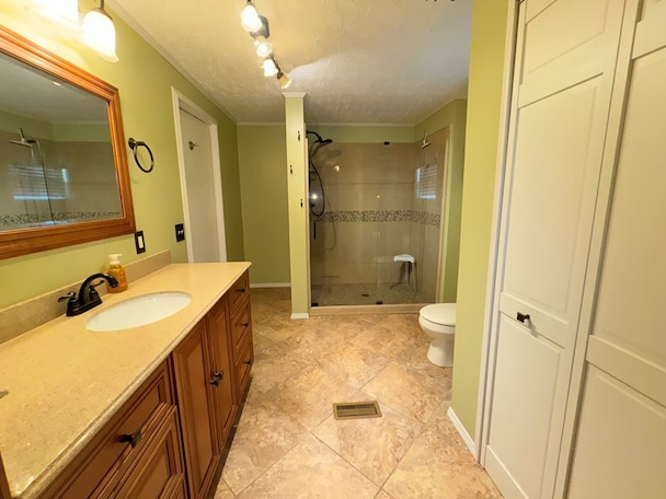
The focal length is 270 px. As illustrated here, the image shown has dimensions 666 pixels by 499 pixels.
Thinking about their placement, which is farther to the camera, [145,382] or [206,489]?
[206,489]

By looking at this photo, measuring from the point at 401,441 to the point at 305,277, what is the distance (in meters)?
1.71

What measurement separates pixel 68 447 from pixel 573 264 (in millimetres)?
1341

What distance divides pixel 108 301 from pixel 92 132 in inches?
30.9

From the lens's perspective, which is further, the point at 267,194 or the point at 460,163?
the point at 267,194

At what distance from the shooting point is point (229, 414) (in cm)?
144

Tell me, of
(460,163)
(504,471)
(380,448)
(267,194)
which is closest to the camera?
(504,471)

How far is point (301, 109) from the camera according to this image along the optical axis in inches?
98.9

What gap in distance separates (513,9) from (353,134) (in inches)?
102

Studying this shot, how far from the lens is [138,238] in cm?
152

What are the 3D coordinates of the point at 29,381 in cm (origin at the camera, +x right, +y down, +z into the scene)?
(-78, 34, 68)

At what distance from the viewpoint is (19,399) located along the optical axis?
617 millimetres

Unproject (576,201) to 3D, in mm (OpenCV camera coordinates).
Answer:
(749, -148, 848)

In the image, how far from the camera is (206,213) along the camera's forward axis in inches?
103

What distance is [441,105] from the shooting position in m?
2.82

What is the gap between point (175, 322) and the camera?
980 mm

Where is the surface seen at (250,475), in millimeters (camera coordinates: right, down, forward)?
(-400, 1083, 1315)

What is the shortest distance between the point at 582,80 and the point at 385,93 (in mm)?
1925

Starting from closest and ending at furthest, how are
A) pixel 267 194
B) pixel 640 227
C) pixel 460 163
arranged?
pixel 640 227, pixel 460 163, pixel 267 194

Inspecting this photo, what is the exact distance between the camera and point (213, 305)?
3.99 ft

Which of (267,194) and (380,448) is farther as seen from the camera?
(267,194)

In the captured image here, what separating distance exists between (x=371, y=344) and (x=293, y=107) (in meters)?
2.29

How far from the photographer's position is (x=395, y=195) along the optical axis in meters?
3.72
